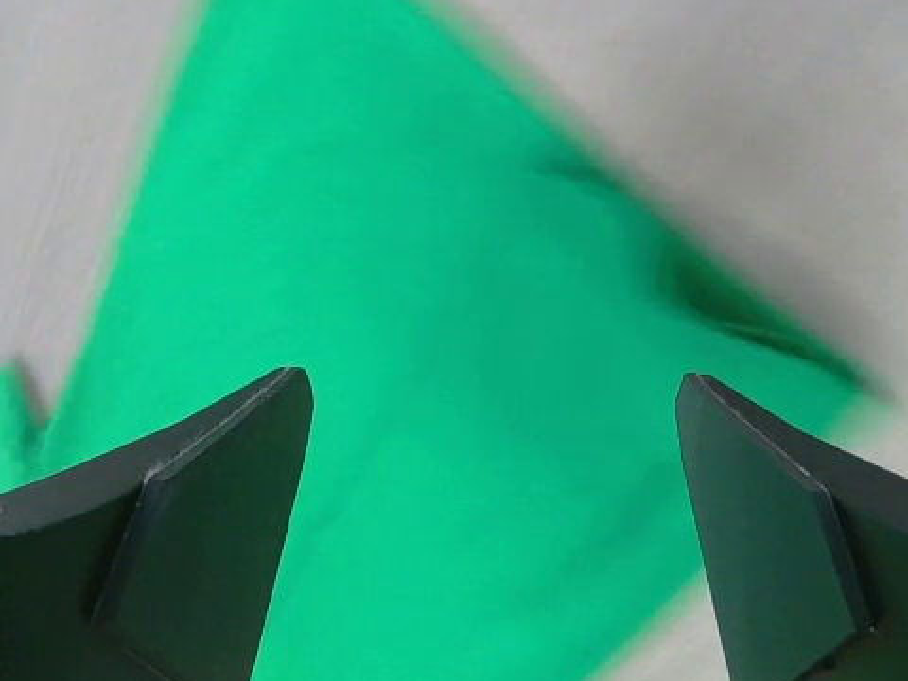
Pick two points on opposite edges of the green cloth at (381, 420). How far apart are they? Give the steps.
Actual span ≈ 30.6 cm
Edge pixels: (137, 201), (627, 641)
Apparent span = √((627 - 137)² + (641 - 201)²) = 659 px
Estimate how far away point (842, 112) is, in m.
0.21
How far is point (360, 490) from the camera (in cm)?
33.8
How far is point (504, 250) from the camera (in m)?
0.27
